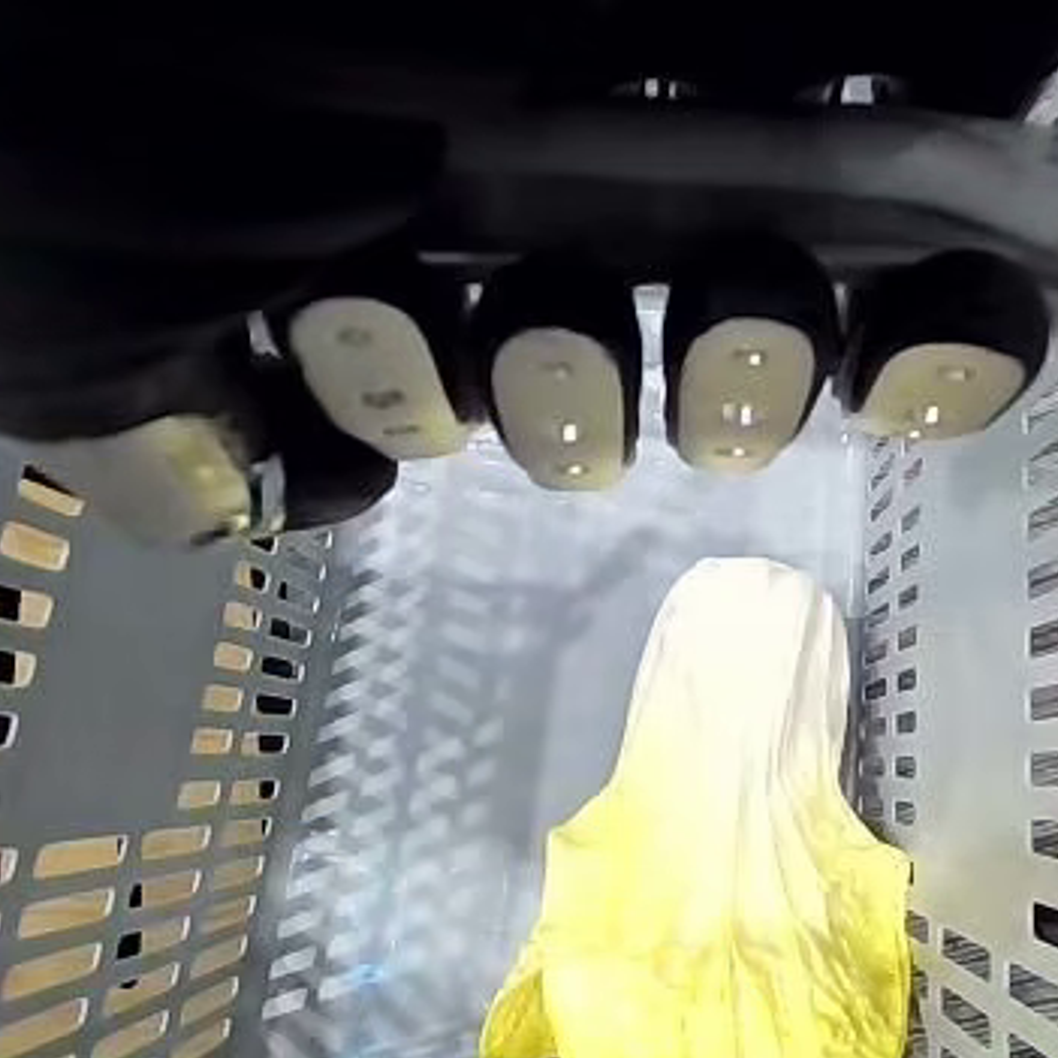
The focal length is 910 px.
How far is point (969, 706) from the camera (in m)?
0.230
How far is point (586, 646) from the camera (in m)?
0.344
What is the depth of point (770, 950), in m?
0.257
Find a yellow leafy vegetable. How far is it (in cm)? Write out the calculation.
Pixel: (709, 972)
Endpoints: (585, 804), (910, 964)
Apparent size = sqrt((910 - 585)**2 + (964 - 804)**2) = 362 px
Actual size ~ 10.3 cm
Depth = focal length * actual size / apparent size = 910 * 10.3 / 362 = 25.9 cm
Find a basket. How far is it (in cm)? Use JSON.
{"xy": [155, 887], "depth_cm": 26.2}
